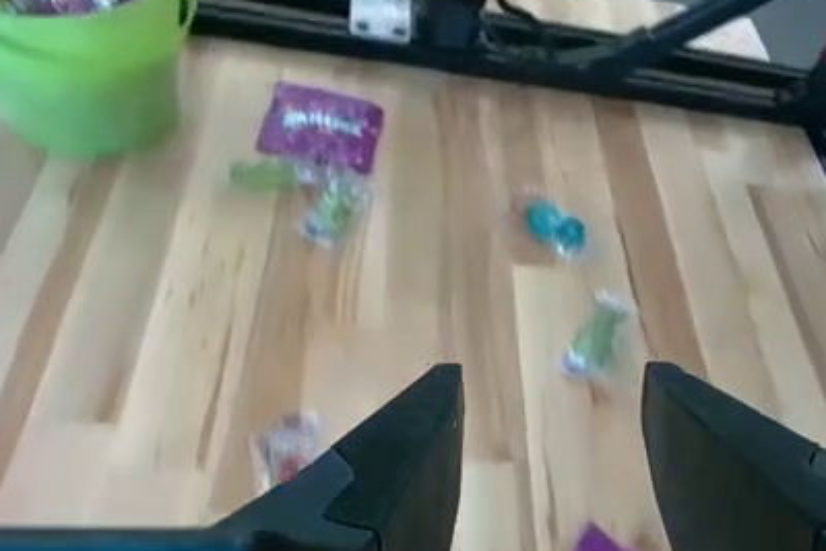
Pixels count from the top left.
Question: To reach the lime green bucket at pixel 75,75, does the magenta-purple candy packet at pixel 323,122 need to go left or right, judging by the image?
Answer: Left.

Question: Would the fingertips move past the magenta-purple candy packet with the gripper advancing 30 cm? Yes or no?
Answer: No.

